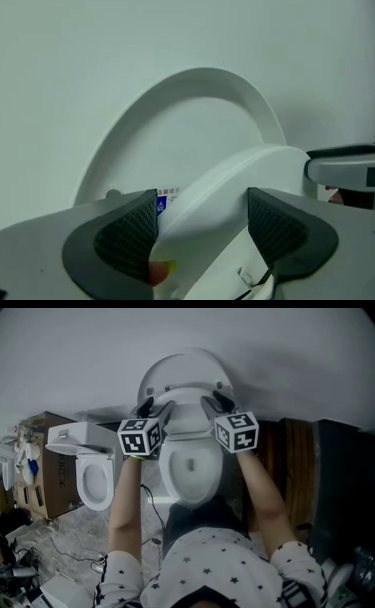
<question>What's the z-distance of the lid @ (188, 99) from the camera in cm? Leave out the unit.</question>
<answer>21.9</answer>
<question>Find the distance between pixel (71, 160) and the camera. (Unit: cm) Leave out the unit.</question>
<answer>19.3</answer>
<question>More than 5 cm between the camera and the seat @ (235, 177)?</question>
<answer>Yes.</answer>
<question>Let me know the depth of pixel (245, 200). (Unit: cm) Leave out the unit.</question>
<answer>10.7</answer>
